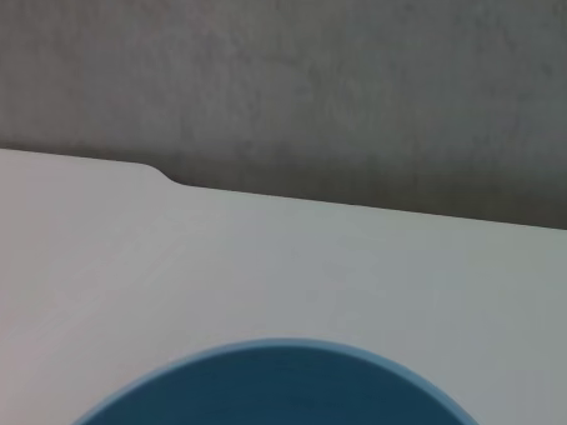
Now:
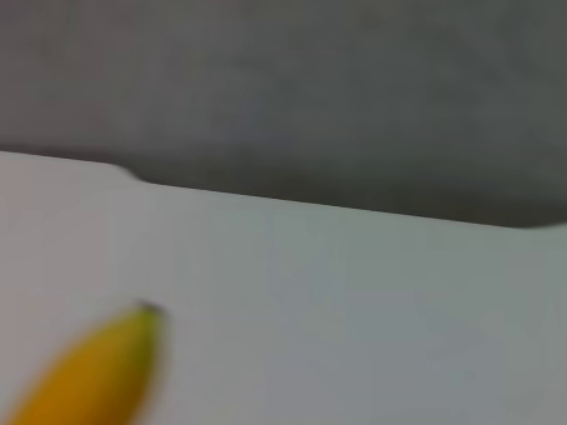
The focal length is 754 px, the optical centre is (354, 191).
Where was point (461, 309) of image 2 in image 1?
[548, 334]
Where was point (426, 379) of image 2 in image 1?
[519, 418]
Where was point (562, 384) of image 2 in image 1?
out of view
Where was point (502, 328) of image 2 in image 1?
out of view
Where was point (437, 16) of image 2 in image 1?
[510, 14]
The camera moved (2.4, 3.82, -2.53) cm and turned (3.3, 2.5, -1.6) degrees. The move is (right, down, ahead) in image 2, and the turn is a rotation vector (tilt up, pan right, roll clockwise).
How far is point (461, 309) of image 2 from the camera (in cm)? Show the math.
Match in image 1: (548, 334)
Lens distortion: small
Corrected for the turn = (548, 334) rotated by (-3.3, -2.5, 1.6) degrees = (511, 383)
Parallax in y = 383 − 309 = 74 px
Pixels from centre = 383 − 191 = 192 px
Depth = (focal length × move down − pixels from centre × move ahead) ÷ parallax = (754 × 3.82 − 192 × (-2.53)) ÷ 74 = (2880.28 − (-485.76)) ÷ 74 = 3366.04 ÷ 74 = 45.5 cm
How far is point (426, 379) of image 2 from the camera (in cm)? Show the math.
Match in image 1: (519, 418)
Lens distortion: small
Corrected for the turn = (519, 418) rotated by (-3.3, -2.5, 1.6) degrees = (481, 468)
Parallax in y = 468 − 379 = 89 px
Pixels from centre = 468 − 191 = 277 px
Depth = (focal length × move down − pixels from centre × move ahead) ÷ parallax = (754 × 3.82 − 277 × (-2.53)) ÷ 89 = (2880.28 − (-700.81)) ÷ 89 = 3581.09 ÷ 89 = 40.2 cm
